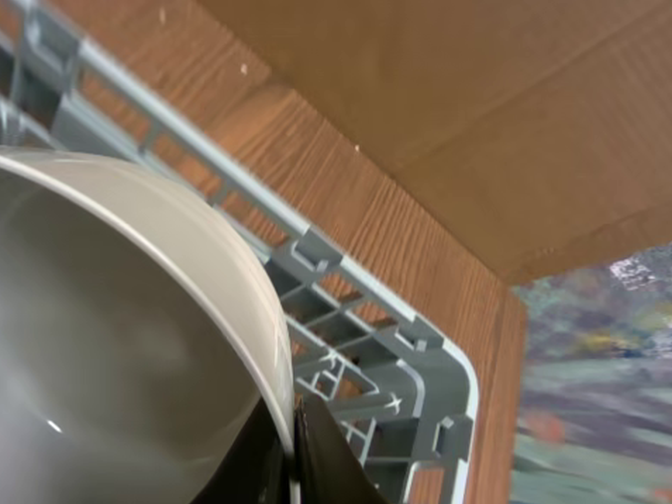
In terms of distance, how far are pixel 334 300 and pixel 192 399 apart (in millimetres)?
191

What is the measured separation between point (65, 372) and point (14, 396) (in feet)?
0.05

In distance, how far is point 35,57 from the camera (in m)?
0.23

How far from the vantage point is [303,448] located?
0.233 feet

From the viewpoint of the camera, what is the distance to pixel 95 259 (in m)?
0.12

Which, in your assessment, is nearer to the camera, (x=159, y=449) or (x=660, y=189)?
(x=159, y=449)

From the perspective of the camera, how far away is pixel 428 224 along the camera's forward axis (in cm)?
52.9

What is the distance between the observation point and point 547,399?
2.363 ft

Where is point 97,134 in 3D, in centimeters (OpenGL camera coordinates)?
(-14.3, 7.1, -26.0)

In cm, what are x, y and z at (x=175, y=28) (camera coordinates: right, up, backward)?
(-15.1, 21.0, -41.4)

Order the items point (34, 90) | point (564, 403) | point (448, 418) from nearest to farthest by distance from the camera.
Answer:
1. point (34, 90)
2. point (448, 418)
3. point (564, 403)

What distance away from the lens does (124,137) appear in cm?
26.3

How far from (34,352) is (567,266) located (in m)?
0.52

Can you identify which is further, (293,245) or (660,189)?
(660,189)

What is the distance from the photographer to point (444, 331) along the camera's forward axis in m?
0.48

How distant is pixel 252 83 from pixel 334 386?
298mm

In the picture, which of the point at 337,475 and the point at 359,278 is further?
the point at 359,278

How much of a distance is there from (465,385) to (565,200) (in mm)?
239

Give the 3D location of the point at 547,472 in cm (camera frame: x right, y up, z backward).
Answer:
(38.2, -40.2, -87.2)

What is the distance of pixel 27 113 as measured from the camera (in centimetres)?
26.4

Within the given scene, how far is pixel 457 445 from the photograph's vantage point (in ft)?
0.99

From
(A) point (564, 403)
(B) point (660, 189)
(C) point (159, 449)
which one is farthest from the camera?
(A) point (564, 403)

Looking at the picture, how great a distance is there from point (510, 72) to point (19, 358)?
0.40 m
